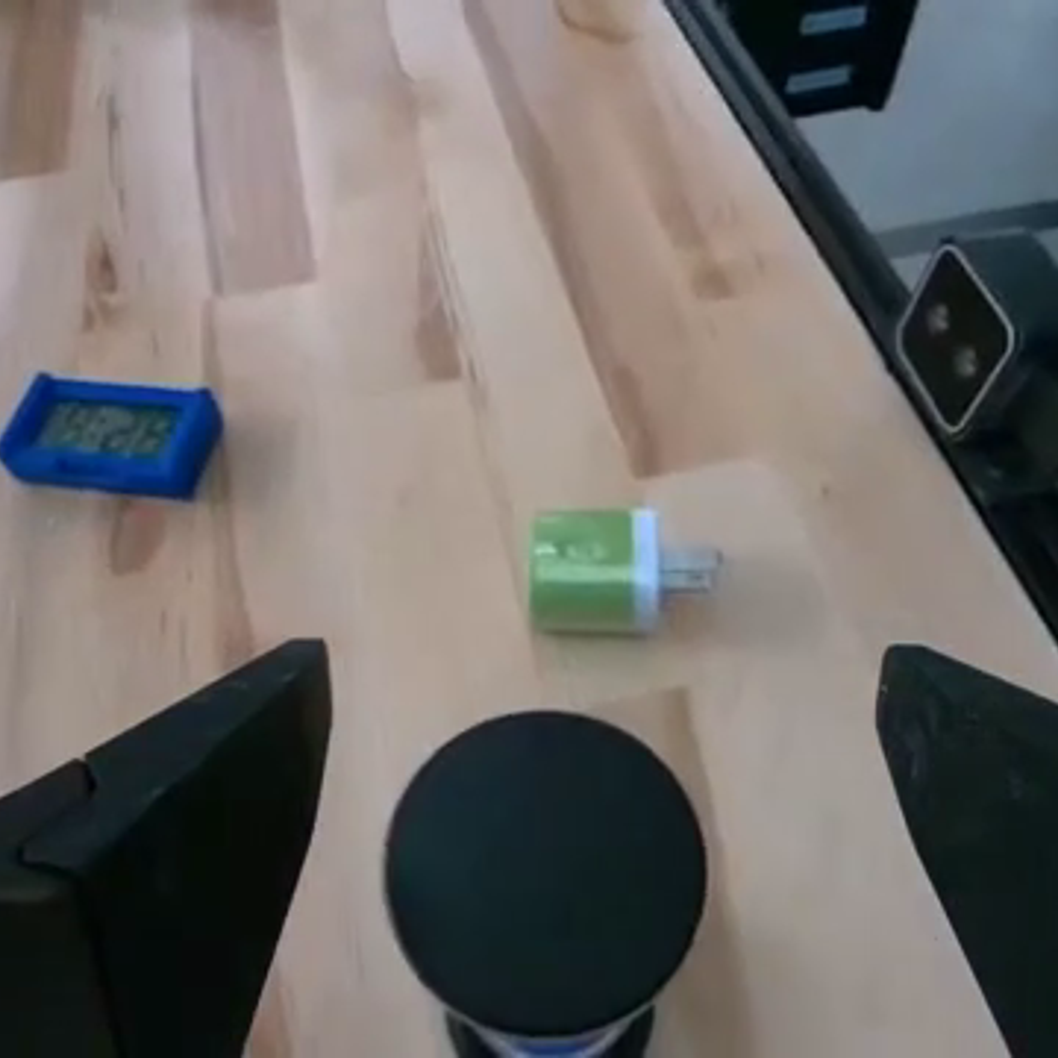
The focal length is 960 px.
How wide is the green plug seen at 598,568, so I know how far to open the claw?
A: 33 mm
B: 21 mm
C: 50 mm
A
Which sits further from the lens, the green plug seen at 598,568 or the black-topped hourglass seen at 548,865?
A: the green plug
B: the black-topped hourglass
A
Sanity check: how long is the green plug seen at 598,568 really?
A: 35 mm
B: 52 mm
B
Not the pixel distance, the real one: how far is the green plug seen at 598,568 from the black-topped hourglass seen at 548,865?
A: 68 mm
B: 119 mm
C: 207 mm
B
